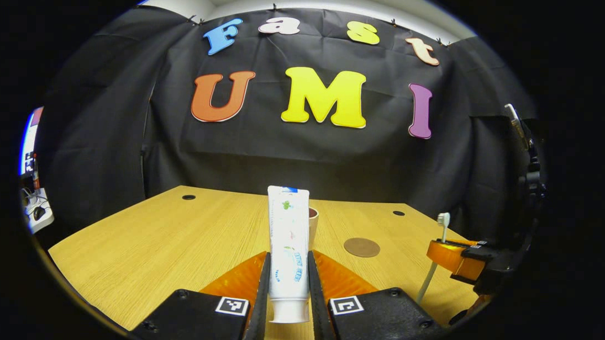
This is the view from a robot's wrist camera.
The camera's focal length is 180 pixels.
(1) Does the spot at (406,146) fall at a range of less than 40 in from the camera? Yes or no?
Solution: Yes
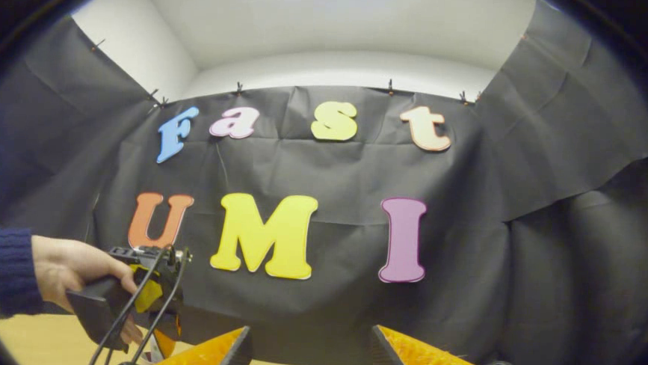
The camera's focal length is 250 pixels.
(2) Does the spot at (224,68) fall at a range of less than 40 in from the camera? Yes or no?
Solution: No
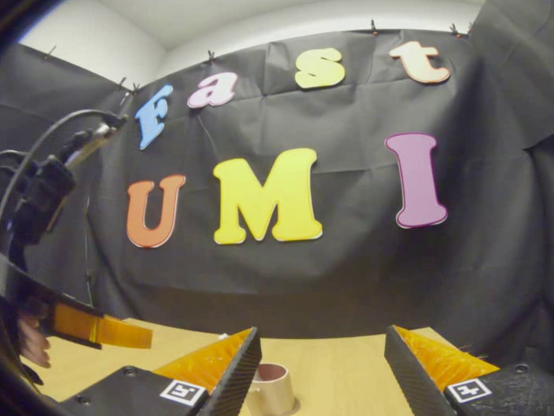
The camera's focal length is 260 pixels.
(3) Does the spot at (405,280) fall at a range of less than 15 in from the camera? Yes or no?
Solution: No
